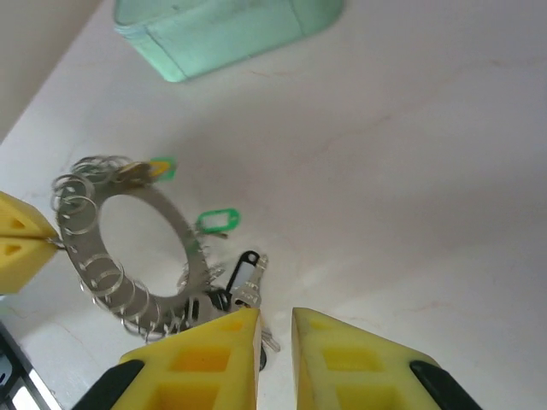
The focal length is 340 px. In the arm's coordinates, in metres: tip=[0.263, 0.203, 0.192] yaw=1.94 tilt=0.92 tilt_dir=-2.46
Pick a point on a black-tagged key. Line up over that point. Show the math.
Black-tagged key: pixel (244, 269)
Going straight down, the gripper lands at: (365, 337)
Offset right in the picture: about -0.101 m
Offset up in the picture: about 0.056 m
Picture right, in the arm's axes = (cos(yaw), sin(yaw)) = (cos(1.94), sin(1.94)) = (-0.361, 0.933)
Picture up, in the arm's axes = (-sin(yaw), cos(yaw)) = (-0.933, -0.361)
Move = offset right * picture right + offset up * picture up = -0.101 * (-0.361, 0.933) + 0.056 * (-0.933, -0.361) = (-0.016, -0.114) m
New position = tip + move = (0.263, 0.203) + (-0.016, -0.114) = (0.247, 0.089) m
Distance to move = sqrt((-0.016)^2 + (-0.114)^2) = 0.115 m
Already lined up (within 0.02 m)? 0.115 >= 0.02, so no
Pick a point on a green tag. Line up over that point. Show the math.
Green tag: pixel (218, 221)
Going straight down, the gripper lands at: (365, 337)
Offset right in the picture: about -0.134 m
Offset up in the picture: about 0.108 m
Picture right, in the arm's axes = (cos(yaw), sin(yaw)) = (cos(1.94), sin(1.94)) = (-0.361, 0.933)
Picture up, in the arm's axes = (-sin(yaw), cos(yaw)) = (-0.933, -0.361)
Move = offset right * picture right + offset up * picture up = -0.134 * (-0.361, 0.933) + 0.108 * (-0.933, -0.361) = (-0.052, -0.164) m
New position = tip + move = (0.263, 0.203) + (-0.052, -0.164) = (0.211, 0.039) m
Distance to move = sqrt((-0.052)^2 + (-0.164)^2) = 0.172 m
Already lined up (within 0.02 m)? 0.172 >= 0.02, so no
